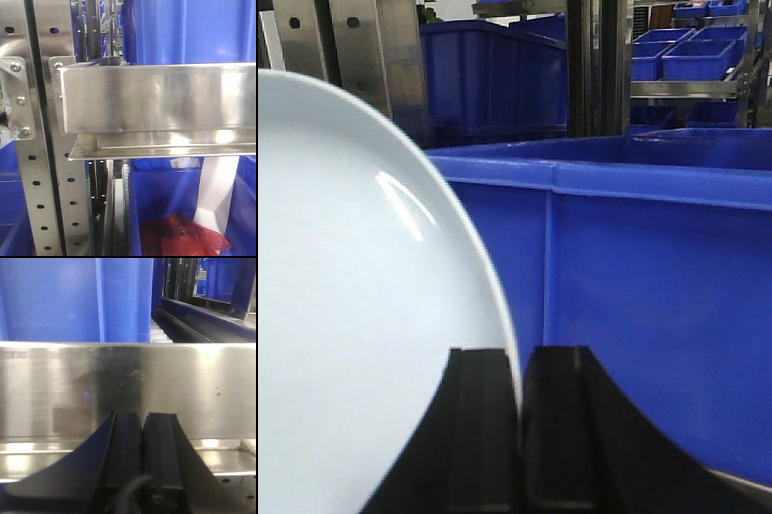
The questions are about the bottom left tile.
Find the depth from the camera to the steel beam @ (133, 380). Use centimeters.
17
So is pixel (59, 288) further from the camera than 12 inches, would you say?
no
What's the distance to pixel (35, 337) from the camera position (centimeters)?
19
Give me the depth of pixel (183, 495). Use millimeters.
65
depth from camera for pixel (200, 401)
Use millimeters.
171
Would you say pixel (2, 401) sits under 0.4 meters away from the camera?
yes
